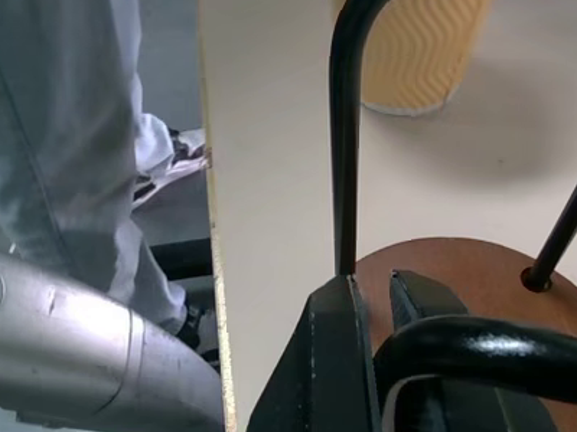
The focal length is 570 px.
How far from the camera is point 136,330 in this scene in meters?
0.429

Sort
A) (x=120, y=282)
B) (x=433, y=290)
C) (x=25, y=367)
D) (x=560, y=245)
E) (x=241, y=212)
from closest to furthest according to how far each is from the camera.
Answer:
1. (x=433, y=290)
2. (x=560, y=245)
3. (x=241, y=212)
4. (x=25, y=367)
5. (x=120, y=282)

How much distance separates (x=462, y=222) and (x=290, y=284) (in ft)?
0.231

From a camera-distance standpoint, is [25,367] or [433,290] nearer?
[433,290]

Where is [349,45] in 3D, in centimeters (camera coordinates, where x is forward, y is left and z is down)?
(9.1, -1.0, -2.7)

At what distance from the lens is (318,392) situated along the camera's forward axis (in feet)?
0.216

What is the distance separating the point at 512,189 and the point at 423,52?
0.065 meters

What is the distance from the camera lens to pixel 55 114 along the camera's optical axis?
60.0 centimetres

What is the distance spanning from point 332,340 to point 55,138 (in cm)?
60.9

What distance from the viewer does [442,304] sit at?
81mm

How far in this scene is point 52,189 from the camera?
26.27 inches

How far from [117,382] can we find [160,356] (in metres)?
0.046

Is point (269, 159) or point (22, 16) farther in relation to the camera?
point (22, 16)

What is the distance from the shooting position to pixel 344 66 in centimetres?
9.4

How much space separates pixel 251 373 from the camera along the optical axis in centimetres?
19.0

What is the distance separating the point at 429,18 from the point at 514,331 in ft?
0.545

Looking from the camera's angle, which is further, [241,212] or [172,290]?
[172,290]

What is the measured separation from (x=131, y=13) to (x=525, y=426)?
67.5 centimetres

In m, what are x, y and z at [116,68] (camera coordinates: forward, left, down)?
(0.628, 0.187, -0.160)

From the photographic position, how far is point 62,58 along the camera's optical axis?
22.28 inches

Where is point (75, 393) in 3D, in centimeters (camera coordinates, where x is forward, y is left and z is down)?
(38.0, 14.0, 11.8)

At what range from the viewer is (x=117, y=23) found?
0.606 metres

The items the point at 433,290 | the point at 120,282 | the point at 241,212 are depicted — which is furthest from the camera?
the point at 120,282
